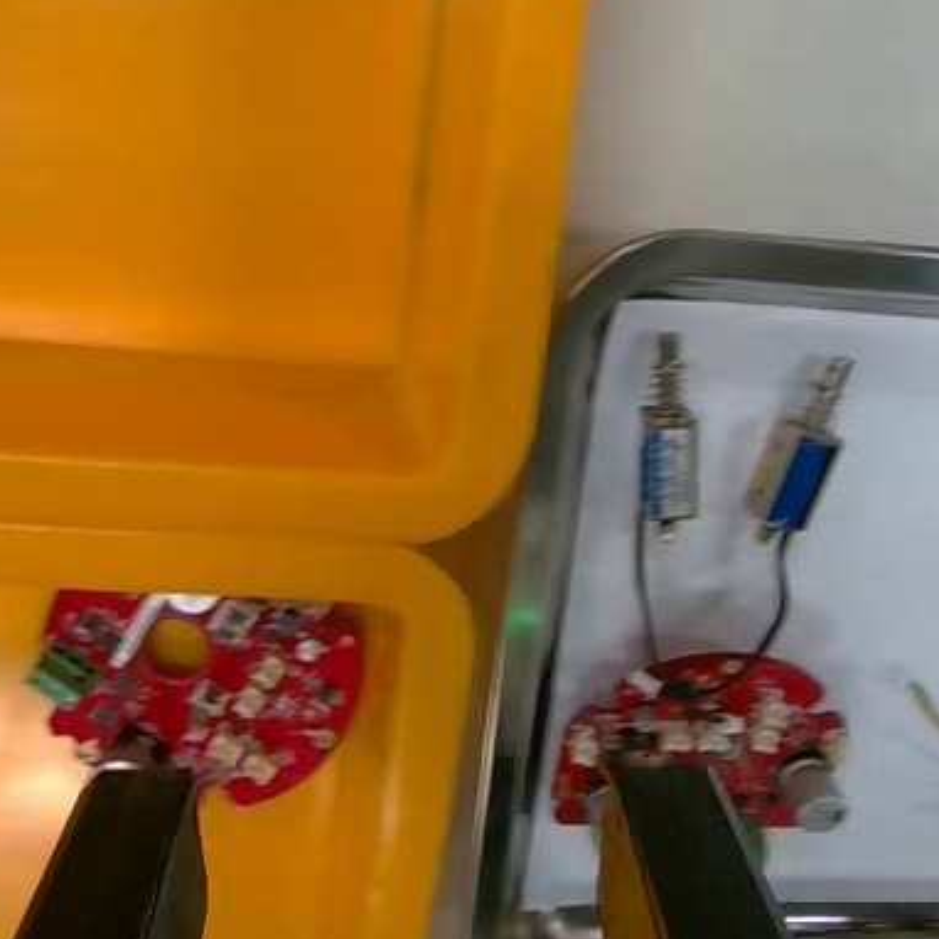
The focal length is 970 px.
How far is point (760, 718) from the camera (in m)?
0.29
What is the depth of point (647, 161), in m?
0.26
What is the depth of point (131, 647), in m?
0.27
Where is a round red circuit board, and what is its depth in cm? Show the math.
Location: (254, 699)
Opposite edges: (42, 690), (354, 707)
Size in the image = √((354 - 42)² + (707 - 690)²) = 312 px
Actual size ≈ 8.5 cm
Depth = focal length × actual size / size in the image = 970 × 8.5 / 312 = 26.4 cm
